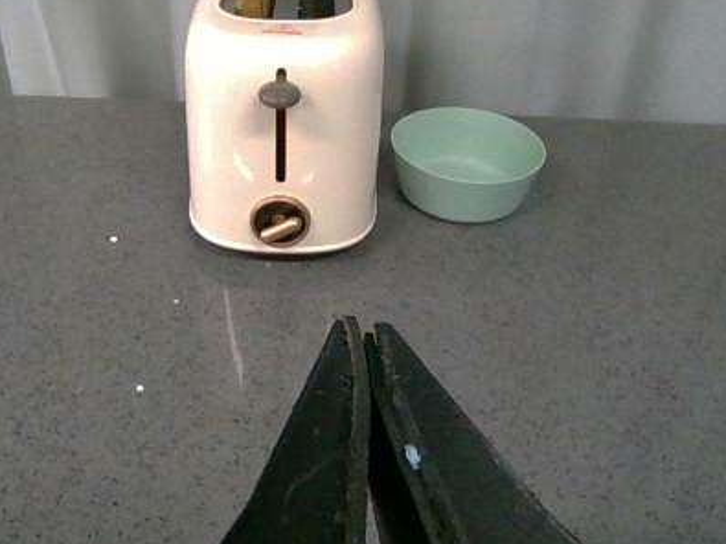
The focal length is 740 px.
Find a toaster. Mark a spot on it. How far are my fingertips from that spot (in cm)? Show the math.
Where the fingertips would meet: pixel (355, 346), depth ≈ 10.2 cm
Toaster: pixel (282, 89), depth ≈ 42.0 cm
Forward = object depth − fingertip depth = 42.0 − 10.2 = 31.8 cm
Right of the fingertips ≈ -1.4 cm
Down from the fingertips ≈ -8.0 cm
Straight-line distance = √(forward² + right² + down²) = √(31.8² + (-1.4)² + (-8.0)²) = 32.8 cm
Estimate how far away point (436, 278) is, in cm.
50.5
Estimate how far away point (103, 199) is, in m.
0.584
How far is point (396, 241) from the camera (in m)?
0.540
